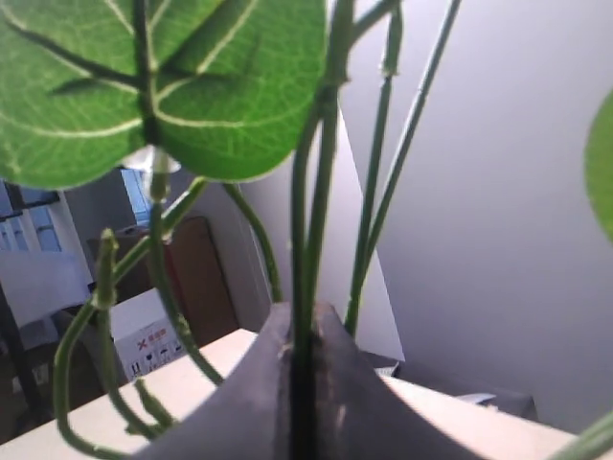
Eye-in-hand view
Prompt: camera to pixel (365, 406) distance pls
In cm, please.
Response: 7 cm

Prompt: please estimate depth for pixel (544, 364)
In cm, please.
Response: 74 cm

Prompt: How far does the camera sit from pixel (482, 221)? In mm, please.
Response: 747 mm

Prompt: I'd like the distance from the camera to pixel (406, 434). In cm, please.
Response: 6 cm

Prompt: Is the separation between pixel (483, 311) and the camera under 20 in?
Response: No

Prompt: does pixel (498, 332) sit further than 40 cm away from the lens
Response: Yes

